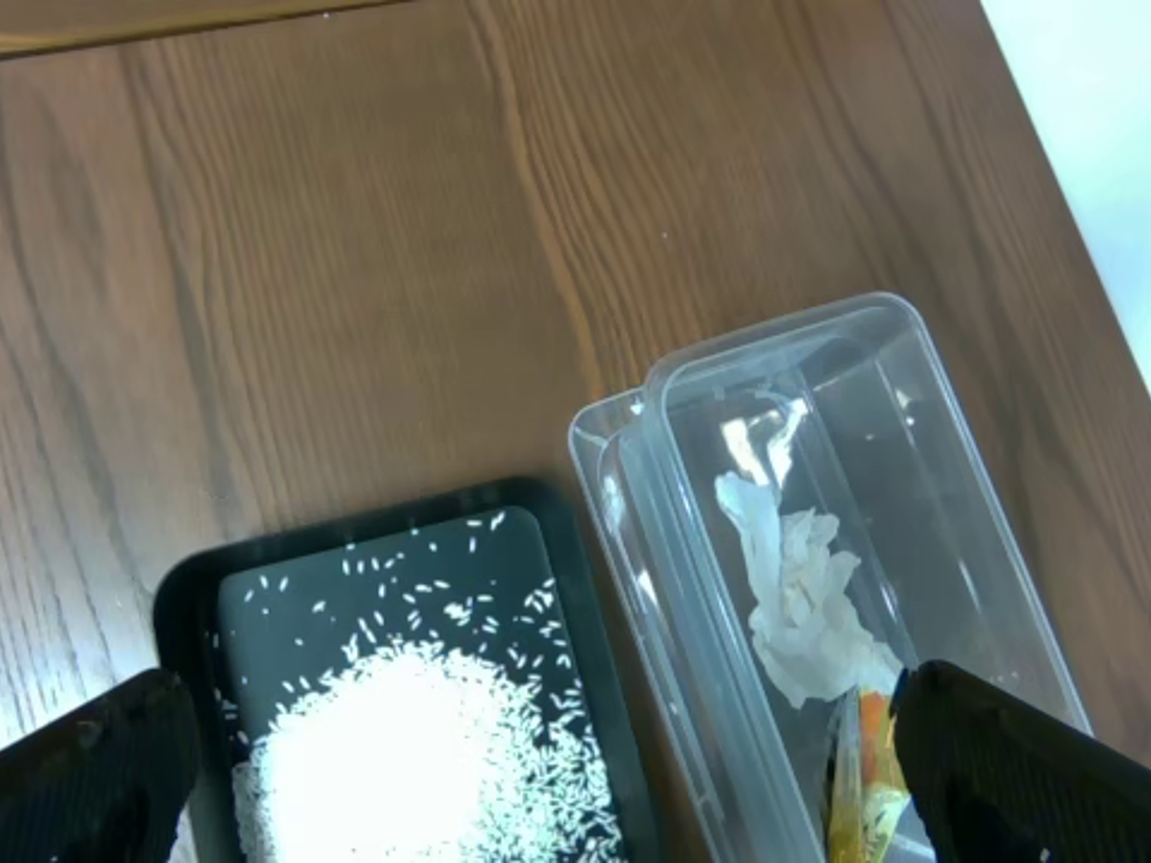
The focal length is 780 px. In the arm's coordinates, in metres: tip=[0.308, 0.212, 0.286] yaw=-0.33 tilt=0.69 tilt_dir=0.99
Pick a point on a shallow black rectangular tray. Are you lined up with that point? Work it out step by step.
Shallow black rectangular tray: pixel (190, 612)
Spot straight below the gripper: (408, 626)
Gap right in the picture ≈ -0.101 m
Gap up in the picture ≈ 0.005 m
Picture right, in the arm's axes = (cos(yaw), sin(yaw)) = (cos(-0.33), sin(-0.33)) = (0.946, -0.324)
Picture up, in the arm's axes = (-sin(yaw), cos(yaw)) = (0.324, 0.946)
Move = gap right * picture right + gap up * picture up = -0.101 * (0.946, -0.324) + 0.005 * (0.324, 0.946) = (-0.094, 0.037) m
Target = tip + move = (0.308, 0.212) + (-0.094, 0.037) = (0.214, 0.249) m
Distance to move = sqrt((-0.094)^2 + 0.037^2) = 0.101 m
Lined up (within 0.02 m)? 0.101 >= 0.02, so no
